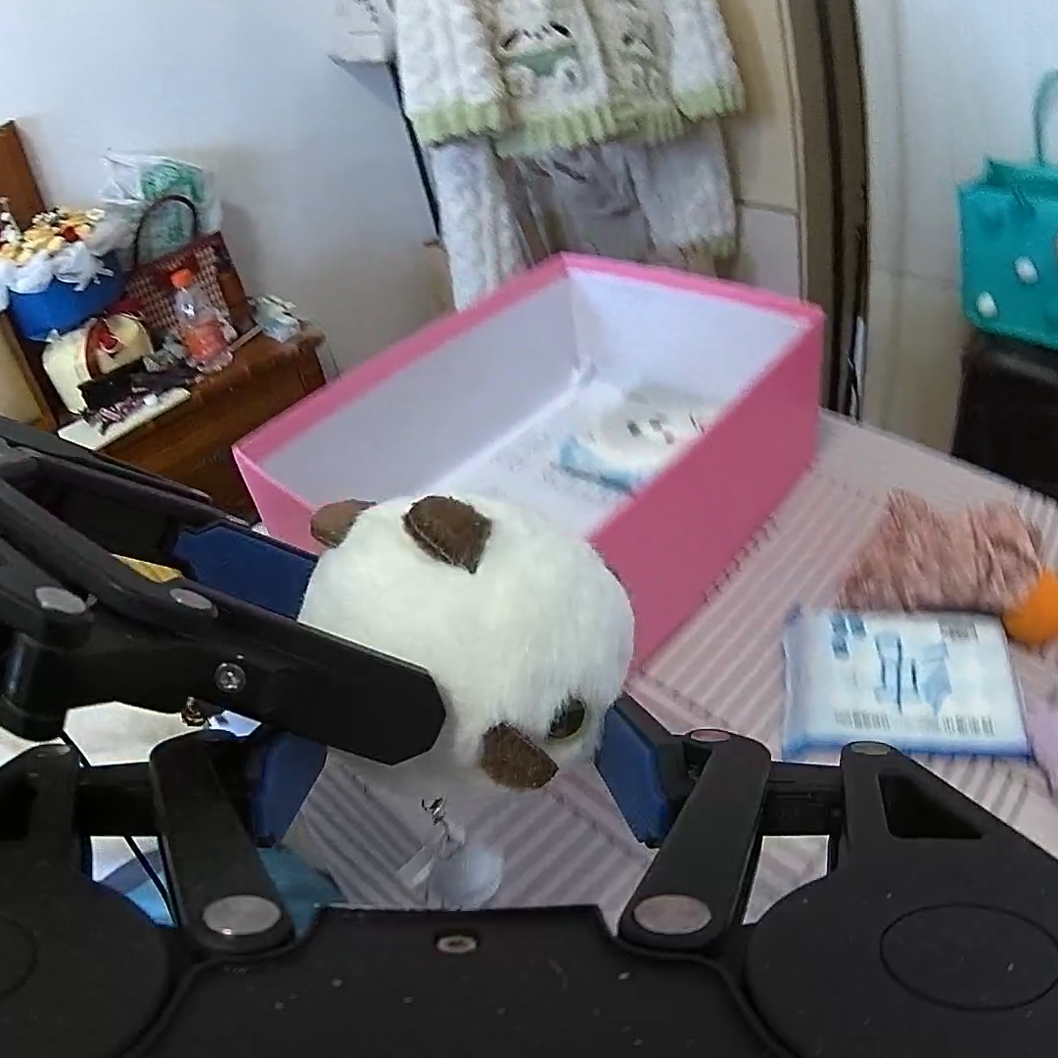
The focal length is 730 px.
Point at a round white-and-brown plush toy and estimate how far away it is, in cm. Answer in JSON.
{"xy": [483, 593], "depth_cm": 13.3}
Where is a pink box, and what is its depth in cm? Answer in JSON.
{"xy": [466, 407], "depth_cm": 49.2}
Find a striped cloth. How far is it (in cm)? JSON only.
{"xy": [564, 840], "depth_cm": 29.6}
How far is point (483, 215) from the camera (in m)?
1.02
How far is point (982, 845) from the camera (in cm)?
5.6
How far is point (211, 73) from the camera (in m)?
1.18
